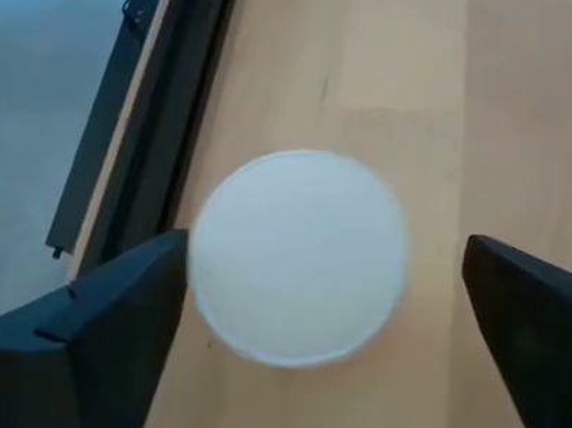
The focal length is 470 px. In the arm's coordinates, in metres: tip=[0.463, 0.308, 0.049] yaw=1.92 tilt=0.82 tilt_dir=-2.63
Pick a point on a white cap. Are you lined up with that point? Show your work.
White cap: pixel (299, 246)
Going straight down, the gripper lands at: (328, 254)
Error right in the picture: about -0.005 m
Error up in the picture: about -0.002 m
Picture right, in the arm's axes = (cos(yaw), sin(yaw)) = (cos(1.92), sin(1.92)) = (-0.342, 0.940)
Picture up, in the arm's axes = (-sin(yaw), cos(yaw)) = (-0.940, -0.342)
Move = error right * picture right + error up * picture up = -0.005 * (-0.342, 0.940) + (-0.002) * (-0.940, -0.342) = (0.004, -0.004) m
New position = tip + move = (0.463, 0.308) + (0.004, -0.004) = (0.467, 0.304) m
Distance to move = sqrt(0.004^2 + (-0.004)^2) = 0.006 m
Lined up (within 0.02 m)? 0.006 < 0.02, so yes
